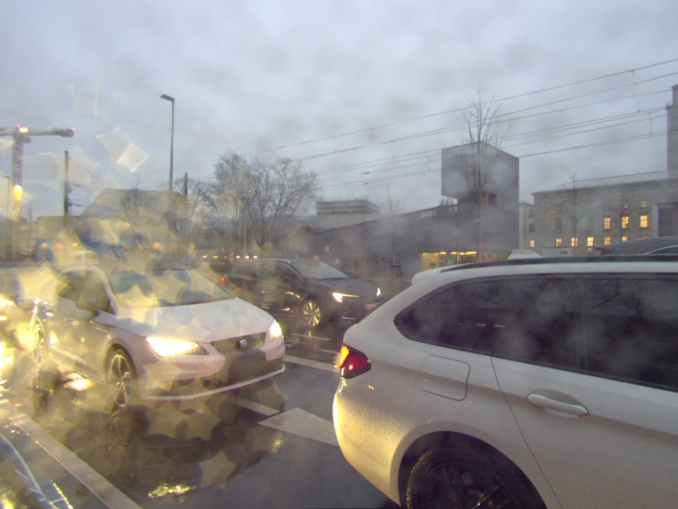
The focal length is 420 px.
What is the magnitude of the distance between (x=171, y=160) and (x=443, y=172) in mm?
31539

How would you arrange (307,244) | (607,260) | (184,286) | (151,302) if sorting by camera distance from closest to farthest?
(607,260) → (151,302) → (184,286) → (307,244)

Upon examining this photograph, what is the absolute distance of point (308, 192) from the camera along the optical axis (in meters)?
78.7

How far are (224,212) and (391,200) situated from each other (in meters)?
46.1

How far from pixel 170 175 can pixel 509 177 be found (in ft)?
125

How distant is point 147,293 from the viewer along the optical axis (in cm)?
685

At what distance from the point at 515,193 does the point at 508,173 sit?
2.55 m

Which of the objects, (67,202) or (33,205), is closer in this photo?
(67,202)

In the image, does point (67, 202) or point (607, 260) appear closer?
point (607, 260)

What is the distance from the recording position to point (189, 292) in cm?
632

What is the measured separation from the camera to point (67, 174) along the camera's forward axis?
114ft

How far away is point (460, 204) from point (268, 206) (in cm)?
3561

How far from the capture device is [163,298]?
241 inches

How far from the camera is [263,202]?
71.7m

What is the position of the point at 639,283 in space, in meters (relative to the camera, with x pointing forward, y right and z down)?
(1.67, 1.23, 0.12)

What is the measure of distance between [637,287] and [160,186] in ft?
262

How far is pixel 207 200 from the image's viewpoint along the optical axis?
72.6 meters

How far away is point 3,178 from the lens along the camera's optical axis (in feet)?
129

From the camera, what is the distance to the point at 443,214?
146 feet

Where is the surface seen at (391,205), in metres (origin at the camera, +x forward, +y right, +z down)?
(25.97, 3.28, -2.92)

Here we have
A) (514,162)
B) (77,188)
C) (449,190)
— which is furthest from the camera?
(514,162)

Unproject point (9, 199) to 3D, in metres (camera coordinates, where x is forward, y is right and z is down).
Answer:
(39.71, -29.77, -4.83)

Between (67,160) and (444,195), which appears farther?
(444,195)
